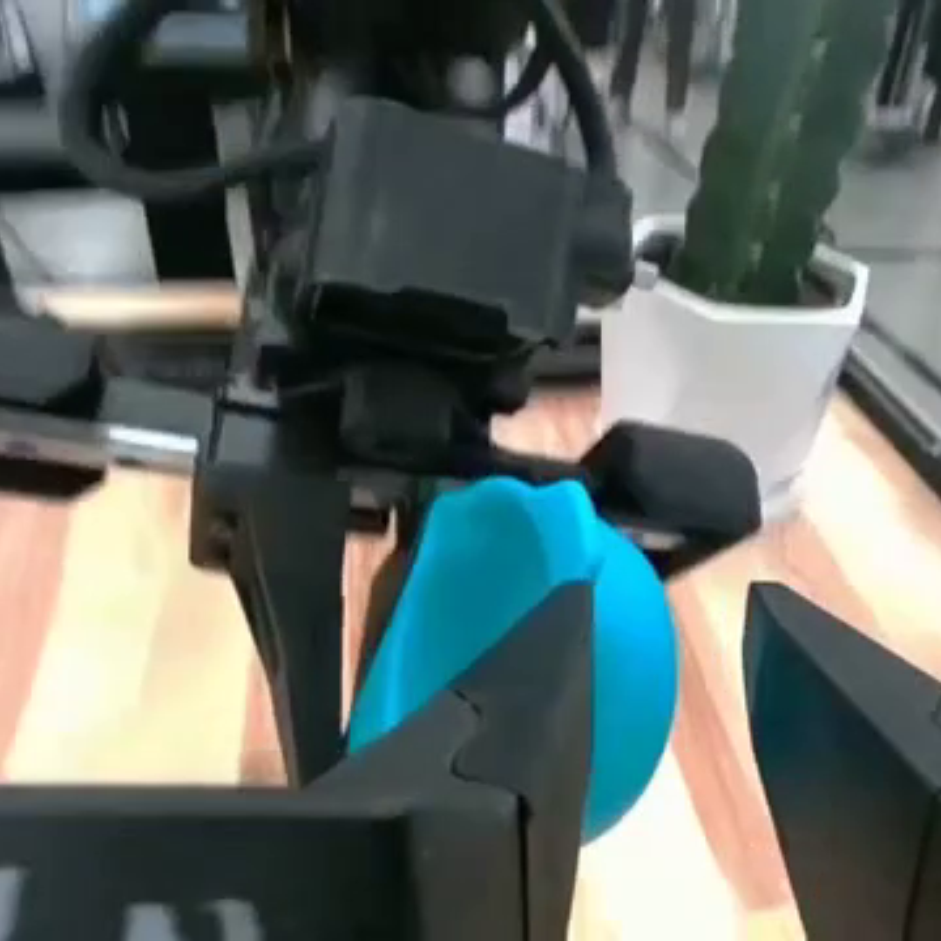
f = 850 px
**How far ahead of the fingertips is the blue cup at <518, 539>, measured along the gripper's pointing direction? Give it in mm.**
23 mm

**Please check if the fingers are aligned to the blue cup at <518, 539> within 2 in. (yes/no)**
yes

